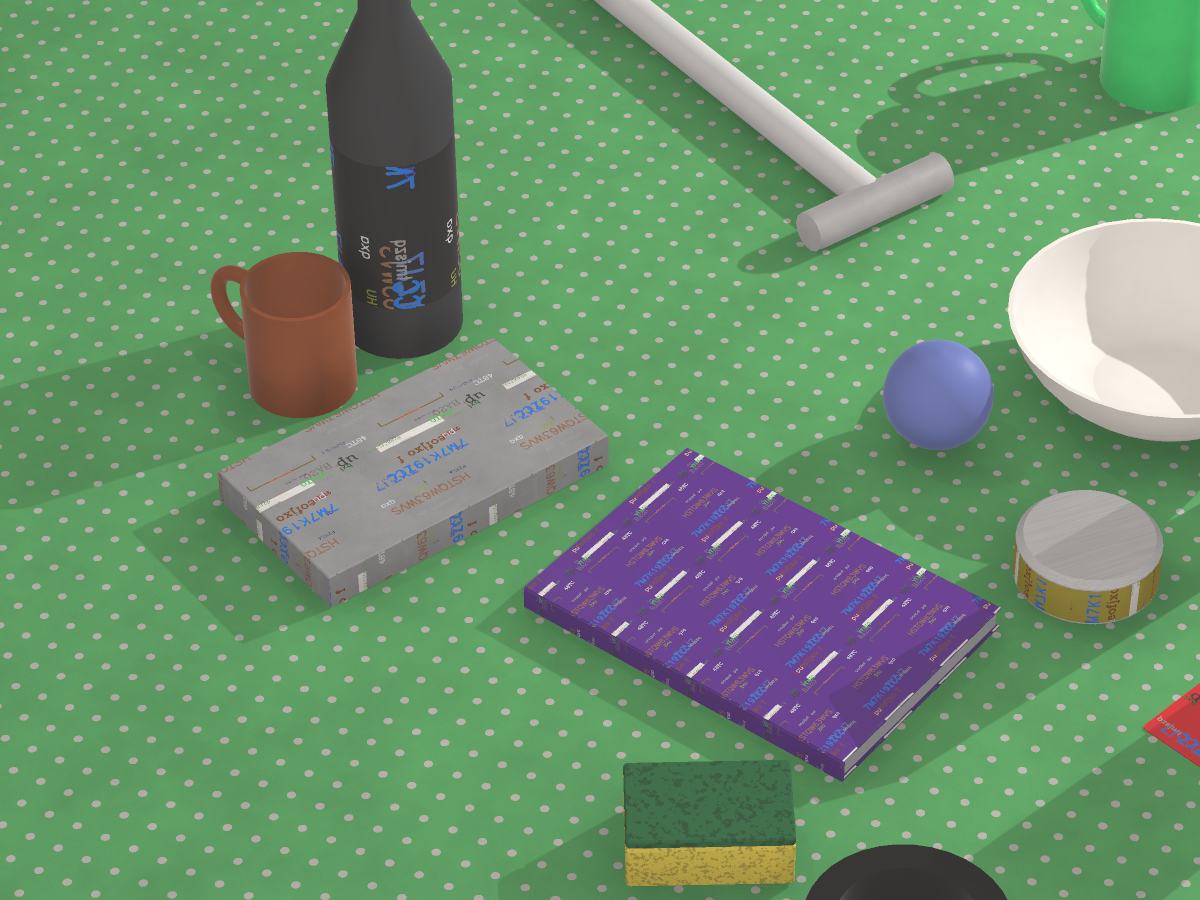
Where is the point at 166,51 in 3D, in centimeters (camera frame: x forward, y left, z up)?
(254.3, 30.2, 27.7)

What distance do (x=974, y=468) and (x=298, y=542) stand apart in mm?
412

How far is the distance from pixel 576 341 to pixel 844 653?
0.335 m

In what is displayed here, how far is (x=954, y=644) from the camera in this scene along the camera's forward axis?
2.071m

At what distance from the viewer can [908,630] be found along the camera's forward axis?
208.0cm

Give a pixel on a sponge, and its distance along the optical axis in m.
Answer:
[709,823], 1.941 m

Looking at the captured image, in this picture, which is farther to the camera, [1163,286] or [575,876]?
[1163,286]

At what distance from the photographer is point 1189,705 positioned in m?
2.053

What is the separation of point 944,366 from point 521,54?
496mm

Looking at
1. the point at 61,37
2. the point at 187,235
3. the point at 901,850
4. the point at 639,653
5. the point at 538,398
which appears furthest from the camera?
the point at 61,37

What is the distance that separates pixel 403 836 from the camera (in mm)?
1986

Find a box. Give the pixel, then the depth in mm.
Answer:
(412, 470), 2174 mm

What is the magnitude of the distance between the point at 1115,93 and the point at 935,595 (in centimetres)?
52.8

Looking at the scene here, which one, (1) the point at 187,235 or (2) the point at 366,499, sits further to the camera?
(1) the point at 187,235

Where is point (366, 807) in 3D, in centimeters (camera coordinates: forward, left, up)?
(200.3, 12.8, -19.6)

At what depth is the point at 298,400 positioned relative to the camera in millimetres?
2239

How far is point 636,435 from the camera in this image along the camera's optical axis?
223.3 centimetres

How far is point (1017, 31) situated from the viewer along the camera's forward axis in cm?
255.0

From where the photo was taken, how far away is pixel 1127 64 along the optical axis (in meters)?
2.463
